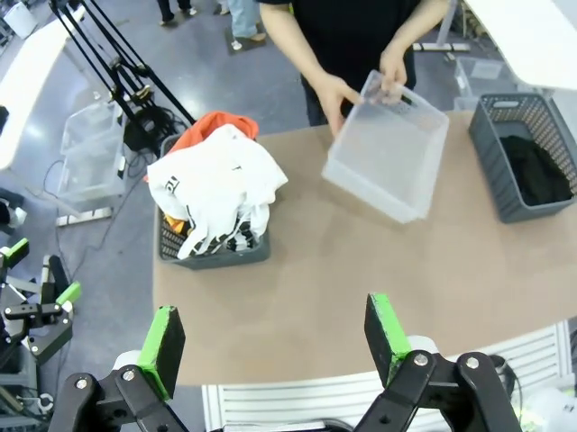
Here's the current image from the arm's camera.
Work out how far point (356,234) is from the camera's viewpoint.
70.9 cm

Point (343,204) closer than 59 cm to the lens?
No

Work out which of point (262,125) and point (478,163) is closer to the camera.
Point (478,163)

